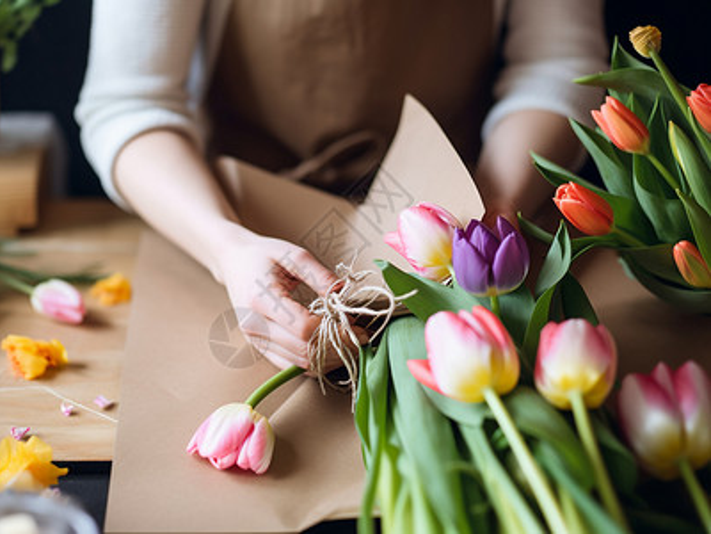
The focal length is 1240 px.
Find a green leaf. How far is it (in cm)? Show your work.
Pixel: (425, 292)
Opposite edges: (375, 264), (470, 308)
Span in pixels = √((470 - 375)² + (308 - 264)²) = 105 px
Physical span ≈ 6.3 cm
Distance from the camera = focal length × physical span / span in pixels = 1240 × 6.3 / 105 = 74.4 cm
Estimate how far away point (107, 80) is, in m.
0.991
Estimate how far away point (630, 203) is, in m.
0.829
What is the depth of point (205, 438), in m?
0.756
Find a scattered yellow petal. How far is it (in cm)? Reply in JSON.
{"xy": [25, 465], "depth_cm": 75.0}
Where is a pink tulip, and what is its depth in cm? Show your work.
Pixel: (468, 355)
Opposite edges: (409, 360), (518, 362)
Span in pixels = √((518 - 409)² + (362 - 360)²) = 109 px
Physical span ≈ 5.8 cm
Distance from the camera = focal length × physical span / span in pixels = 1240 × 5.8 / 109 = 66.0 cm
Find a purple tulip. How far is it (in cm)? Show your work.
Pixel: (489, 258)
Opposite edges: (454, 248), (527, 269)
Span in pixels = √((527 - 454)² + (269 - 248)²) = 76 px
Physical span ≈ 4.3 cm
Distance from the camera = focal length × physical span / span in pixels = 1240 × 4.3 / 76 = 70.2 cm
